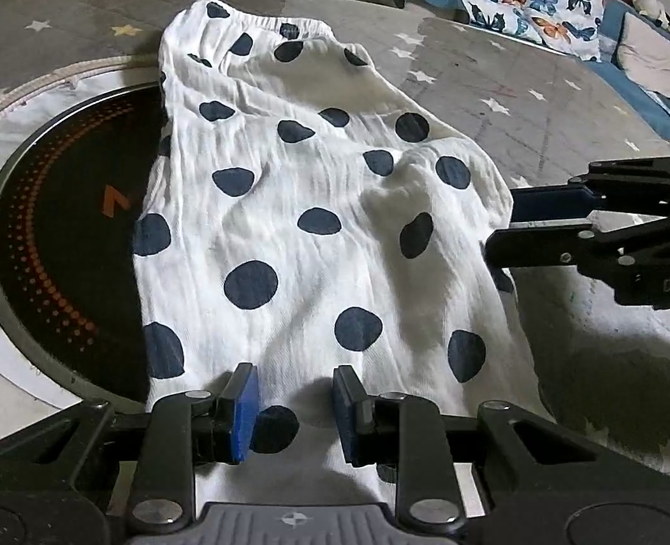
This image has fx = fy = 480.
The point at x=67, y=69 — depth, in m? 0.27 m, roughly.
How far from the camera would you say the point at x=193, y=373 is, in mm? Depth: 152 mm.
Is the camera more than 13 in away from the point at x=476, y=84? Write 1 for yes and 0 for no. 1
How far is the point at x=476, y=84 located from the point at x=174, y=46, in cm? About 28 cm.
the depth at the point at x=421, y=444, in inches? The camera is 3 in from the point at x=421, y=444.
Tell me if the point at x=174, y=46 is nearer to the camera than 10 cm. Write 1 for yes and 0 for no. 0
